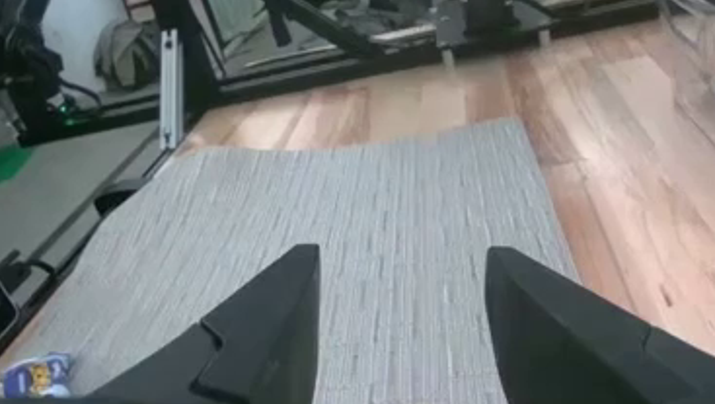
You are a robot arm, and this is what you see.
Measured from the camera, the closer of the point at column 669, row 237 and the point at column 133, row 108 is the point at column 669, row 237.
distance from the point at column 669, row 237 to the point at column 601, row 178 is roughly 8 cm
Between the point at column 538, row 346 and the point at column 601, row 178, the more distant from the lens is the point at column 601, row 178.
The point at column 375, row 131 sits 60 cm from the camera.
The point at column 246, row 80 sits 81 cm from the camera.
